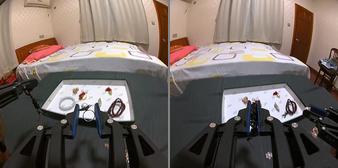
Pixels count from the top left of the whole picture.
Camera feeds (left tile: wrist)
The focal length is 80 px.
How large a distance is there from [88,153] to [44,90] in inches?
15.58

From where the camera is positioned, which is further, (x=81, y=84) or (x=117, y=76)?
(x=117, y=76)

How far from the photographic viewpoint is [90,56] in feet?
1.99

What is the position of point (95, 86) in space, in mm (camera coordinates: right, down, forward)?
(56, 12, 369)

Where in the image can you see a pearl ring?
(88, 113)

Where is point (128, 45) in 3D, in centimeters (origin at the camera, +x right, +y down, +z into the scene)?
(74.4, -64.9, 106.5)

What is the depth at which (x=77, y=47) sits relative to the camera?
126.2cm

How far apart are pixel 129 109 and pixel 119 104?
0.04 metres

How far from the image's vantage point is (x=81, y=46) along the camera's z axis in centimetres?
139.6

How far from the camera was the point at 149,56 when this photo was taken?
496mm

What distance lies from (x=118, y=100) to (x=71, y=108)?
0.588 feet

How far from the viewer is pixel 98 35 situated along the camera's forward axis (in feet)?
5.11

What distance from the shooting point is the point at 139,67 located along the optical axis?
0.44m

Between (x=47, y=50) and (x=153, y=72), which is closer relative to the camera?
(x=153, y=72)

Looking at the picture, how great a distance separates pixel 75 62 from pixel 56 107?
0.41m

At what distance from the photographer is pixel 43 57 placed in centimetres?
116.0

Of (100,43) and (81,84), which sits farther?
(100,43)

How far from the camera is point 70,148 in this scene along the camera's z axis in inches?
6.28
